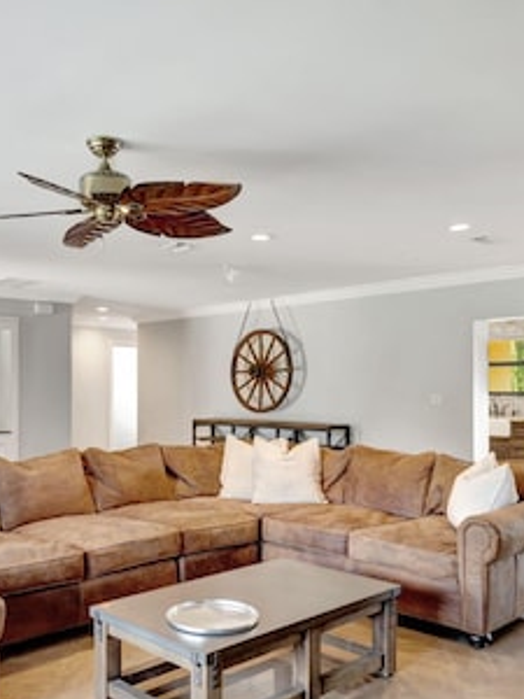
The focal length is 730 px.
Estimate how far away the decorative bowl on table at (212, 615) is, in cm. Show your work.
Edges: (165, 620), (259, 614)
Actual span ≈ 36.5 cm
Apparent span = √((259 − 165)² + (620 − 614)²) = 94 px
Distance from the camera = focal length × actual span ÷ apparent span = 730 × 36.5 ÷ 94 = 283.5 cm
